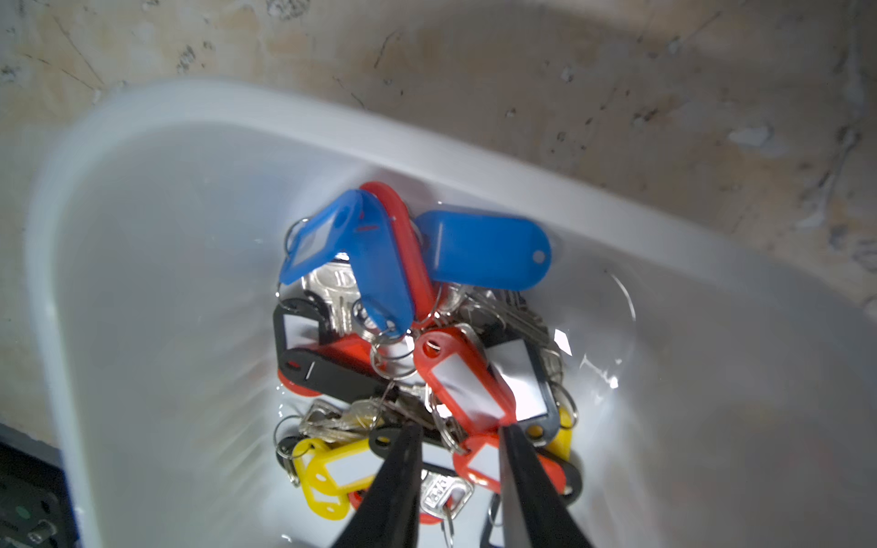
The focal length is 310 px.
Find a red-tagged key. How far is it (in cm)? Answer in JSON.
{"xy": [476, 394], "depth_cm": 11.7}
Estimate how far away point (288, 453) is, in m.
0.14
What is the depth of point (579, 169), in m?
0.10
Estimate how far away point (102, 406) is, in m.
0.07
